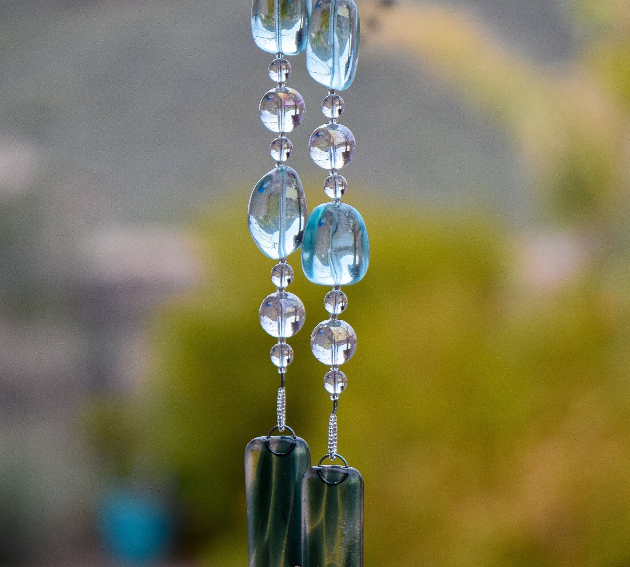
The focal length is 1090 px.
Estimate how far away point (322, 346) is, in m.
0.290
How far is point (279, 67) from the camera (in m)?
0.290
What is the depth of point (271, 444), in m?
0.297
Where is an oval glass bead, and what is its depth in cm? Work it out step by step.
Location: (277, 212)
Opposite edges: (274, 259), (281, 165)
Size in pixels = √((281 - 274)² + (259 - 165)²) = 94 px
Real size ≈ 2.5 cm
Distance = focal length × real size / size in pixels = 1090 × 2.5 / 94 = 29.0 cm
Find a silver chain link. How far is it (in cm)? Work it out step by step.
Location: (332, 436)
Opposite edges: (332, 413), (332, 460)
Size in pixels = 460 - 413 = 47 px
Real size ≈ 1.2 cm
Distance = focal length × real size / size in pixels = 1090 × 1.2 / 47 = 27.8 cm
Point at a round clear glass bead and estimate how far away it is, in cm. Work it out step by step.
Location: (333, 342)
Opposite edges: (322, 362), (344, 321)
Size in pixels = √((344 - 322)² + (362 - 321)²) = 47 px
Real size ≈ 1.2 cm
Distance = focal length × real size / size in pixels = 1090 × 1.2 / 47 = 27.8 cm
